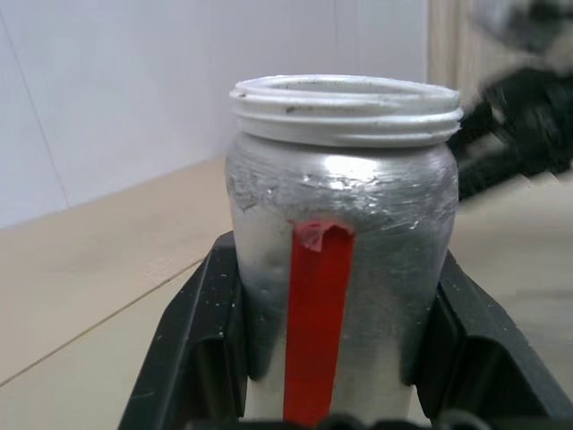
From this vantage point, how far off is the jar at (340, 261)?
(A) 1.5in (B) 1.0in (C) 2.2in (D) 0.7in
(C) 2.2in
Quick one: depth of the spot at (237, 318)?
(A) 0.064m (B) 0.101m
(A) 0.064m
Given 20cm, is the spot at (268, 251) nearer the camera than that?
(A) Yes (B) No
(A) Yes
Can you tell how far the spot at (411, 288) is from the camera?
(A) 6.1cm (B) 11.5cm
(A) 6.1cm
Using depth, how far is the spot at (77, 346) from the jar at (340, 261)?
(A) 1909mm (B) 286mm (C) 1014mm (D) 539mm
(B) 286mm
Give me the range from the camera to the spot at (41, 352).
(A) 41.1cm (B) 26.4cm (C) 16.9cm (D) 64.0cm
(B) 26.4cm
